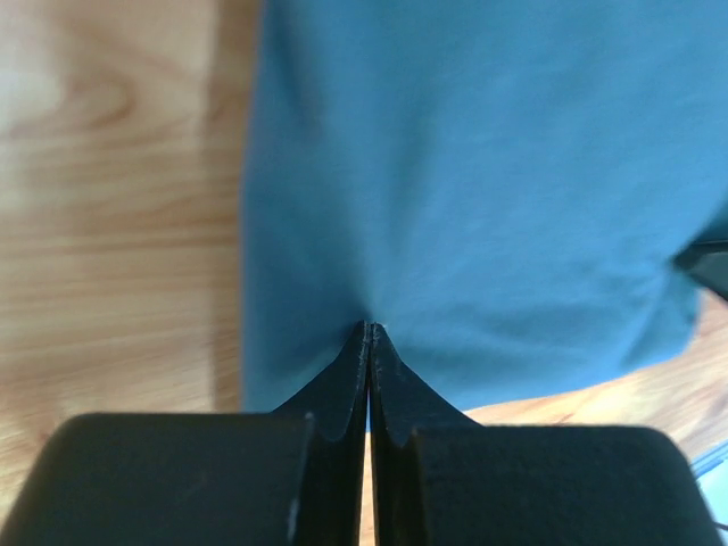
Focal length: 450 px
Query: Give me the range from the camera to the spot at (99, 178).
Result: 9.8 centimeters or so.
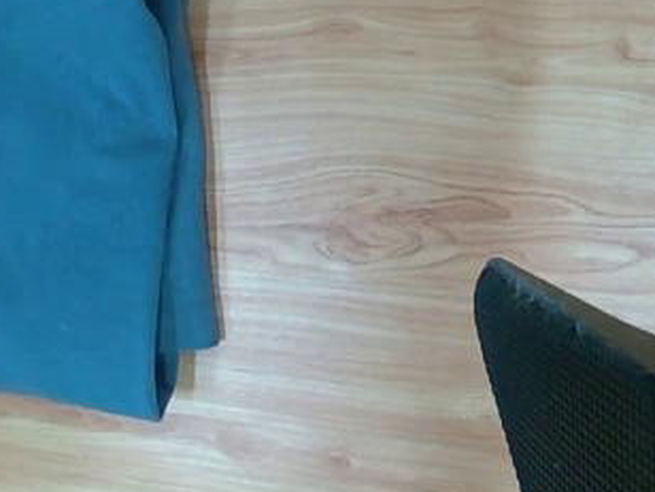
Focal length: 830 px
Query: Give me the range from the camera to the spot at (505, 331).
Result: 14.3 centimeters or so.
